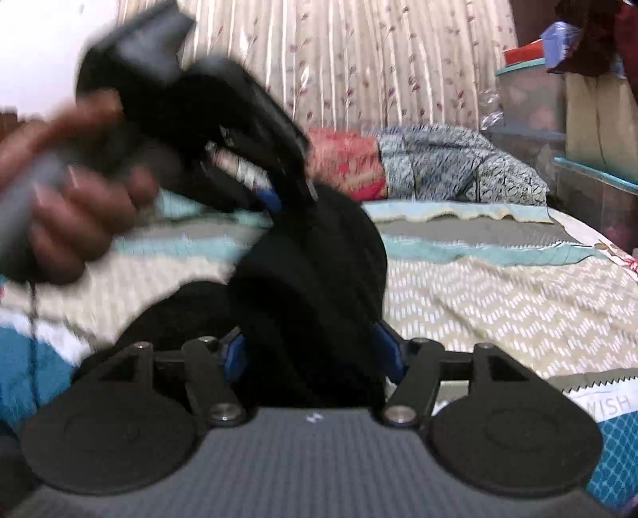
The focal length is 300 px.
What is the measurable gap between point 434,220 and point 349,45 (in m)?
1.00

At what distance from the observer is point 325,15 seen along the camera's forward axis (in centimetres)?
101.6

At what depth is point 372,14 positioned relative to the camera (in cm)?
98.9

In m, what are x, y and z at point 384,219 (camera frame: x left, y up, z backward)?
(-0.150, 0.078, -0.611)

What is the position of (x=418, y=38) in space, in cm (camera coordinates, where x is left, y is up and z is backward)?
(-47.6, 98.8, -100.9)

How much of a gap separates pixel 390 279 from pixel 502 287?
0.16 m

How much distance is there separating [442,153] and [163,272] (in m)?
0.74

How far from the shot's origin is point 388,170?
2.324ft

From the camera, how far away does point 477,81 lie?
1.04 metres

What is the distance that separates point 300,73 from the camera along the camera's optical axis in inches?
45.71

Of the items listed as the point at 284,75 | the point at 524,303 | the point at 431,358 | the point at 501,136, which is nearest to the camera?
the point at 431,358

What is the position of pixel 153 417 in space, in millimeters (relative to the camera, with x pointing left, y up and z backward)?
(34, -34, -49)

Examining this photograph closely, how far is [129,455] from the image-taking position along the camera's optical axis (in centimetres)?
3.7

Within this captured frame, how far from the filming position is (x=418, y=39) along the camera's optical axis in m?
1.01

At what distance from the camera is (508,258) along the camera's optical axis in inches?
15.91

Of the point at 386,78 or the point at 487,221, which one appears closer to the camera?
the point at 487,221

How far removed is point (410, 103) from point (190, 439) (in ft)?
4.67

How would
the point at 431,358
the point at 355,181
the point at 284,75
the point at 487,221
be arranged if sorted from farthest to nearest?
the point at 284,75 → the point at 355,181 → the point at 487,221 → the point at 431,358

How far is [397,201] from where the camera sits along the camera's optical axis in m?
0.72

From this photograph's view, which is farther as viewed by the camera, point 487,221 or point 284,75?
point 284,75

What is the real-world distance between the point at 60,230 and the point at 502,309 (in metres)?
0.39

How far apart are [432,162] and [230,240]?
54.0cm
